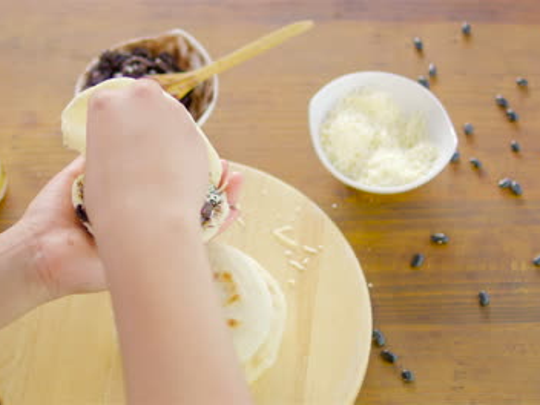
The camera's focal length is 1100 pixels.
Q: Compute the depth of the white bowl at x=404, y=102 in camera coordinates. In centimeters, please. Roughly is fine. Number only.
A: 86
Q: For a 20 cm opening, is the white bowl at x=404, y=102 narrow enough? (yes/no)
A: Yes.
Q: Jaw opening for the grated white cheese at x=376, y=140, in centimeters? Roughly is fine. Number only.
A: 9
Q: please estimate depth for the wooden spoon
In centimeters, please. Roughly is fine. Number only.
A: 80
